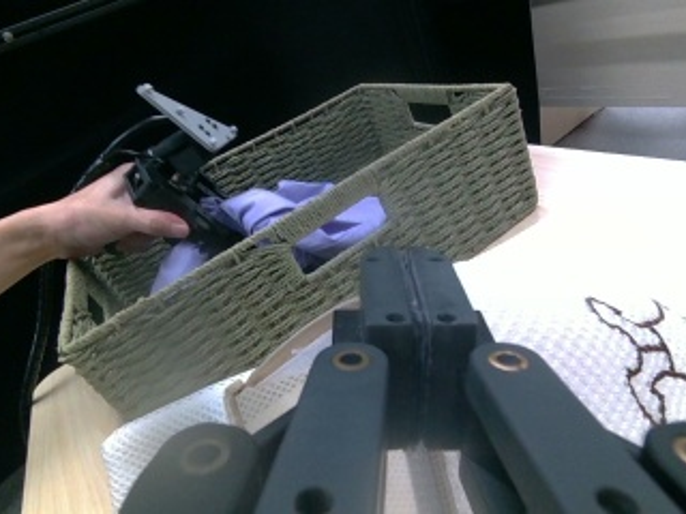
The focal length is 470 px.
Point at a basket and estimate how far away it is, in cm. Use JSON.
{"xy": [151, 348], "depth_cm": 29.8}
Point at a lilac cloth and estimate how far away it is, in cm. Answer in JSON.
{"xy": [258, 208], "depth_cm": 42.4}
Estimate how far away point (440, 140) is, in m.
0.361
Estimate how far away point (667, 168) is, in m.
0.409
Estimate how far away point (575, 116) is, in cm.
168.7
